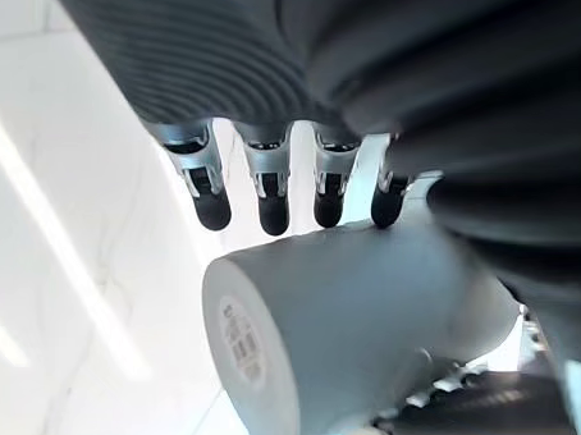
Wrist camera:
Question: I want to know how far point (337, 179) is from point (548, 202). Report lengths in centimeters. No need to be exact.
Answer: 16 cm or so.

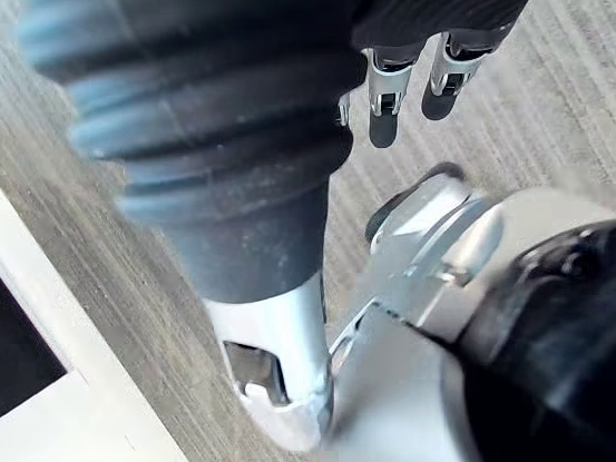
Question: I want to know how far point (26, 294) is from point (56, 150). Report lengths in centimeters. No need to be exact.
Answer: 35 cm or so.

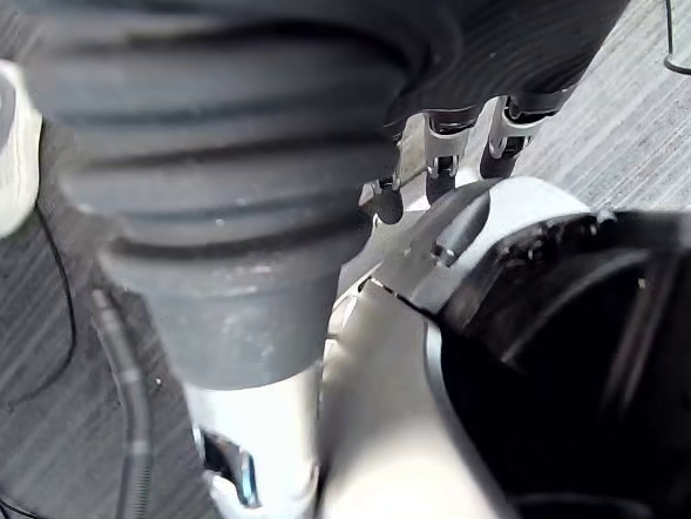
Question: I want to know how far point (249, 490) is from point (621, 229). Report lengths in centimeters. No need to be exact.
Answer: 9 cm or so.

